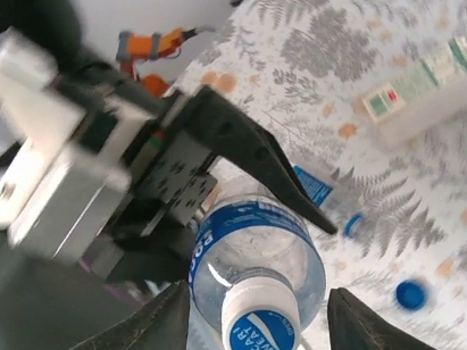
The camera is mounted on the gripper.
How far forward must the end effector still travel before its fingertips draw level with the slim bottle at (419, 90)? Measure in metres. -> 0.328 metres
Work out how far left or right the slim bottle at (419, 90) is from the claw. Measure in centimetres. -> right by 16.0 centimetres
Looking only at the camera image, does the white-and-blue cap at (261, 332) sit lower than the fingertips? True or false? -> true
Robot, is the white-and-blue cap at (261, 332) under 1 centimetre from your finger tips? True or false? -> false
